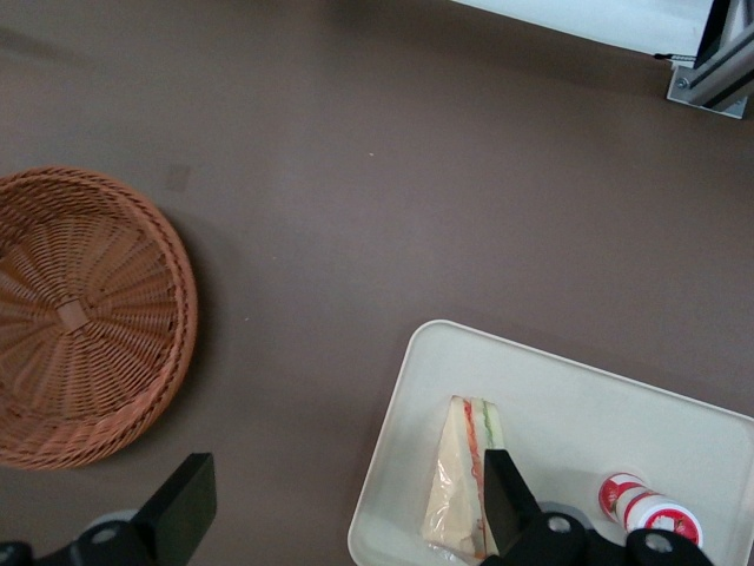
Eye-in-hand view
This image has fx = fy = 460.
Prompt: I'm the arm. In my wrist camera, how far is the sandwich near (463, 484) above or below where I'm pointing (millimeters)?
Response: 164 mm down in the tool frame.

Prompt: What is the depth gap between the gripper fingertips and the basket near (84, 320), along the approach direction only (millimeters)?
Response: Roughly 320 mm.

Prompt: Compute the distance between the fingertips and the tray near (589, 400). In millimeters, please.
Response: The tray near (589, 400) is 384 mm away.

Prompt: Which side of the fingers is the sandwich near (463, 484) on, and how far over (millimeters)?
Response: About 89 mm to the right.

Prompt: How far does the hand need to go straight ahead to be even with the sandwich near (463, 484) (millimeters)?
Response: Roughly 226 mm.

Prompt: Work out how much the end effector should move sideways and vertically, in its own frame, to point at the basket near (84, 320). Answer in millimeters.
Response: Go 301 mm to the left and 33 mm down.

